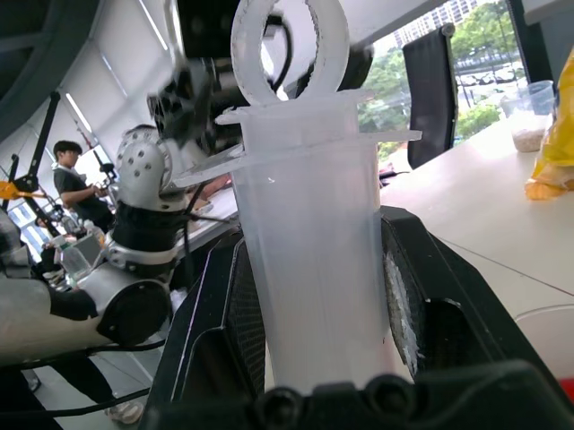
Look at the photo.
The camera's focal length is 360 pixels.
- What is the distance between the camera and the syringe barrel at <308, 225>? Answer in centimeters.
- 7.7 cm
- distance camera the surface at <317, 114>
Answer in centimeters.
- 7.3 cm
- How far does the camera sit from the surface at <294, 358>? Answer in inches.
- 3.4 in
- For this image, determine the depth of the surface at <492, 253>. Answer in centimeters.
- 39.8 cm
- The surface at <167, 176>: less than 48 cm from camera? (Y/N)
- Y
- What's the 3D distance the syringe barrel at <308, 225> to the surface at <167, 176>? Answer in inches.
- 9.5 in
